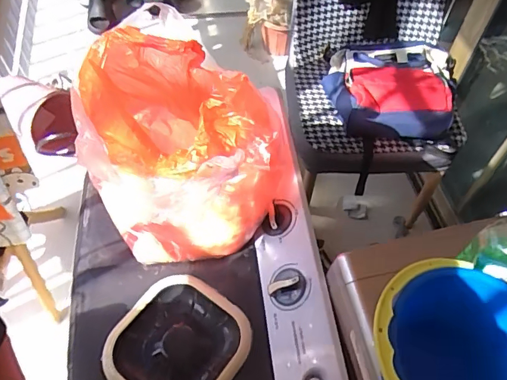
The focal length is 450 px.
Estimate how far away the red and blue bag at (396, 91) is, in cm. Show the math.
Endpoints: (322, 87), (455, 87)
Actual size ≈ 36.1 cm
Size in the image = 455 - 322 = 133 px
Depth = focal length · actual size / size in the image = 450 · 36.1 / 133 = 122.1 cm
